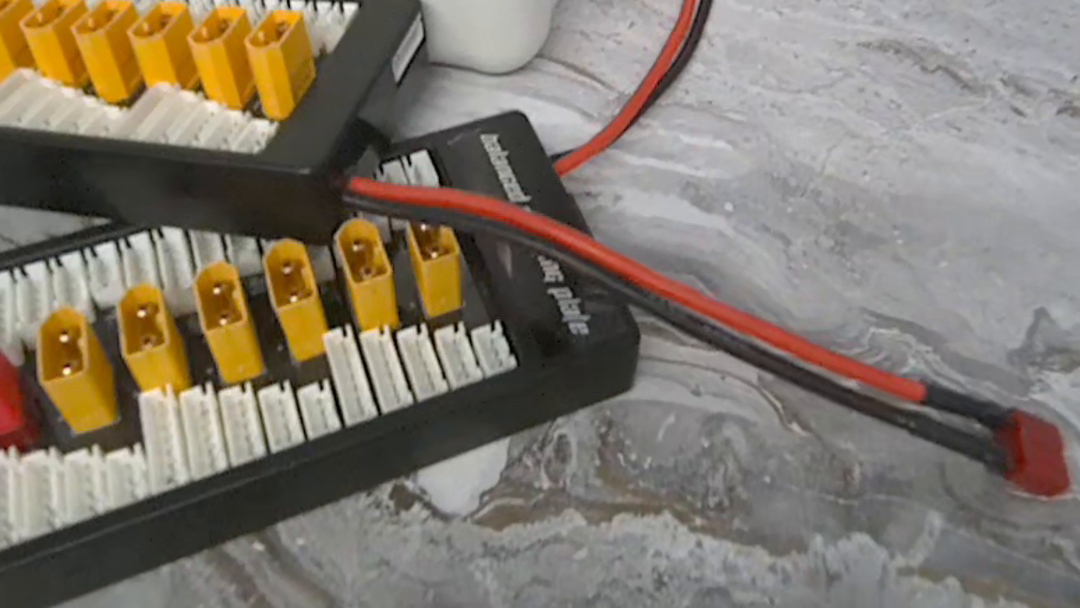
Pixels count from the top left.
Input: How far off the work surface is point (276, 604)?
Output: 0.00 meters
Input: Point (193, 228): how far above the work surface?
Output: 0.02 meters
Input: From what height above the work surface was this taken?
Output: 0.17 meters
